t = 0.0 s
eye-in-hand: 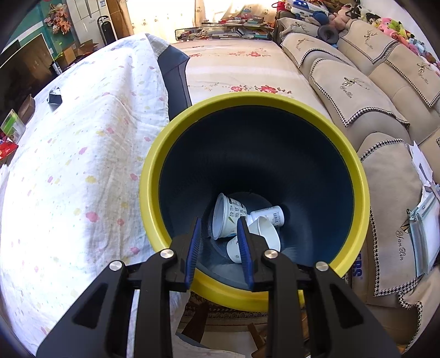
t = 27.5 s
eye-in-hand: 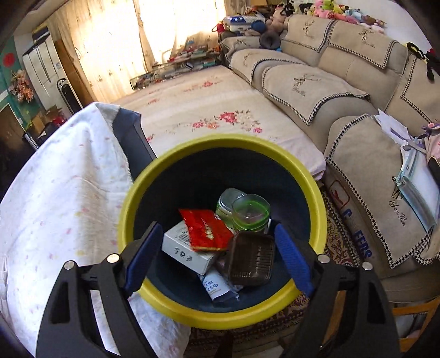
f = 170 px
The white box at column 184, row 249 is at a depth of 204 mm.
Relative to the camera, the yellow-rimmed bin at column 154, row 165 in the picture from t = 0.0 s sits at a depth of 150 mm.
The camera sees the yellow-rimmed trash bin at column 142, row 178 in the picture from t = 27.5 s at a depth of 206 mm.
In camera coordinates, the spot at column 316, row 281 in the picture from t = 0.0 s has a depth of 55 mm.
